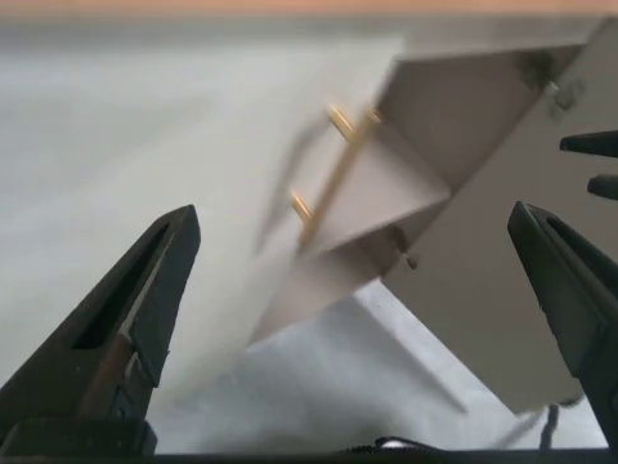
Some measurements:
From where this photo was taken, how far away is the spot at column 525, row 322?
Answer:
Roughly 69.8 cm.
The spot at column 388, row 282 and the spot at column 487, row 215: which one is nearer to the camera?
Answer:
The spot at column 487, row 215.
Estimate the true distance between the spot at column 484, row 294 and the spot at column 219, row 431.
Answer:
Roughly 53.4 cm.
Please compute the straight-line distance between the spot at column 388, row 282 and the spot at column 487, row 215.
Answer:
Roughly 30.0 cm.
I'm wondering how far the spot at column 525, row 322 is from the spot at column 428, row 250.
Answer:
Roughly 21.2 cm.
